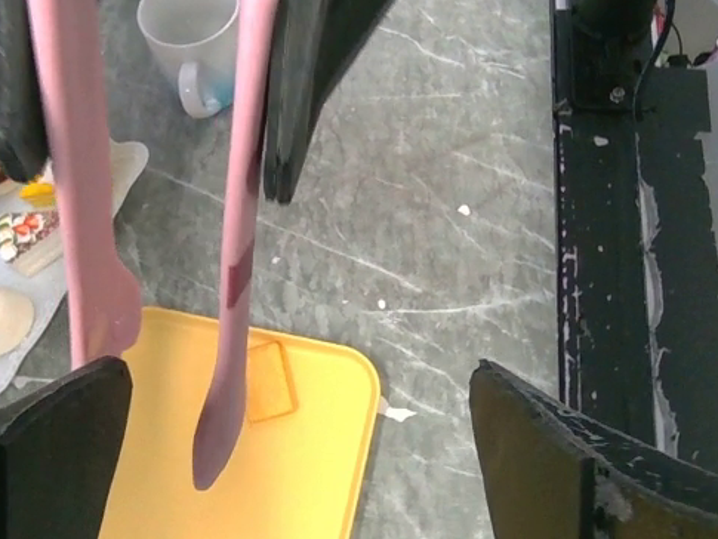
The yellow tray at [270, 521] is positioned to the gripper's left.
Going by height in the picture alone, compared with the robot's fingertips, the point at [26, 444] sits lower.
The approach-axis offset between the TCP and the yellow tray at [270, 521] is 80 millimeters.
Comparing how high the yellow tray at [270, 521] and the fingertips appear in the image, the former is lower.
